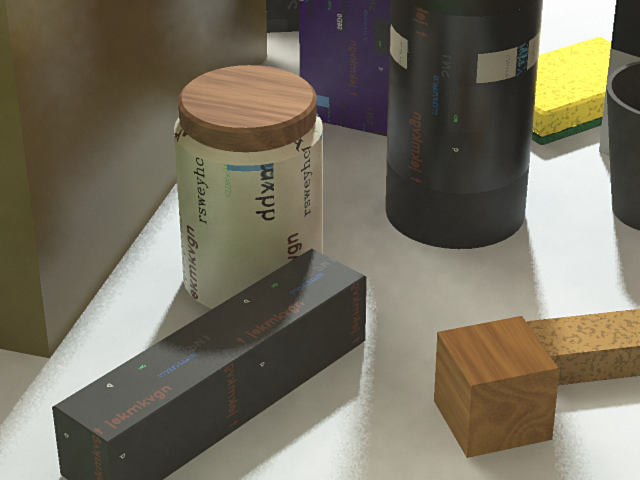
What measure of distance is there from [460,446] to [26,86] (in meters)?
0.284

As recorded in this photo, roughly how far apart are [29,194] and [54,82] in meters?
0.060

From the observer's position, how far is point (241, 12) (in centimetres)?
107.8

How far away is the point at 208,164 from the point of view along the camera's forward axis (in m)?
0.825

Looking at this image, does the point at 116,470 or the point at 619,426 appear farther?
the point at 619,426

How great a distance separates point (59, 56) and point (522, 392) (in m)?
0.293

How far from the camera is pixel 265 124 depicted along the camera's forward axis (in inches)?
32.09

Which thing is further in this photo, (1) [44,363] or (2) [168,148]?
(2) [168,148]

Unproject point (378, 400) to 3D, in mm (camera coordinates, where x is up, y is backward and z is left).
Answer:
(-85, -820, -31)

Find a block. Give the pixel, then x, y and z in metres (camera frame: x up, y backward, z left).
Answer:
(495, 386), at (-0.072, -0.761, -0.086)

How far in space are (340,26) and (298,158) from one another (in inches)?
8.60

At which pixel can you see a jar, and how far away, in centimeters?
(246, 177), 82.3 centimeters

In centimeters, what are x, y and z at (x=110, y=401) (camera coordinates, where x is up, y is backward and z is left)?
(-7.8, -74.9, 10.2)

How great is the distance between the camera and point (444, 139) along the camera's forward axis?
89.9cm

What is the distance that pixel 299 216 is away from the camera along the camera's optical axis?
0.850m

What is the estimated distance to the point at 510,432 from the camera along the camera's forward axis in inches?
30.75

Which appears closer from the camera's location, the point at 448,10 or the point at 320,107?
the point at 448,10

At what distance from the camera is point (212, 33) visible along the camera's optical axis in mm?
1026

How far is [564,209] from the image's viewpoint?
0.977 metres
